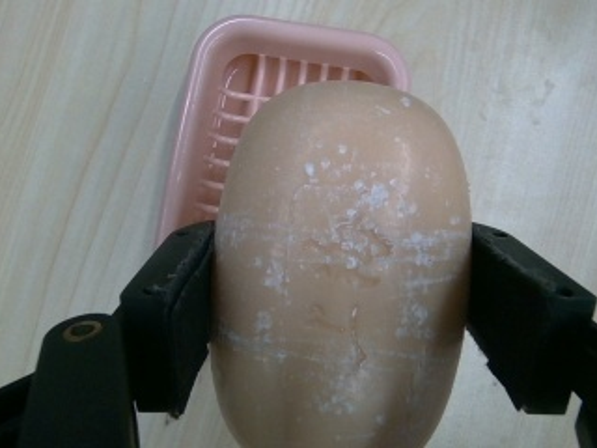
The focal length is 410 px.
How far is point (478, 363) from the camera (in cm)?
17.7
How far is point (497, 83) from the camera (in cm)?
18.3
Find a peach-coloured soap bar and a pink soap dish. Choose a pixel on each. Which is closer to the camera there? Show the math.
Peach-coloured soap bar: pixel (342, 230), depth ≈ 7.4 cm
Pink soap dish: pixel (260, 56), depth ≈ 17.1 cm
Comparison: 7.4 < 17.1
Closer to the camera: peach-coloured soap bar
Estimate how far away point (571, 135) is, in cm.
18.1
